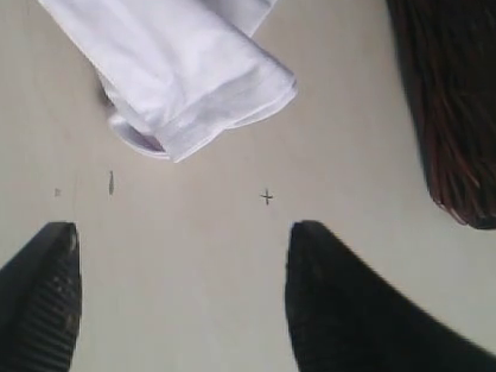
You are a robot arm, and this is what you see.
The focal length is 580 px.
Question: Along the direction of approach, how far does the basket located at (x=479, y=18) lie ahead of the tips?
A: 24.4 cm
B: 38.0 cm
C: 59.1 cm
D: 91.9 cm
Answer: A

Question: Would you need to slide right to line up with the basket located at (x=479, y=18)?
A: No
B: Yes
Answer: B

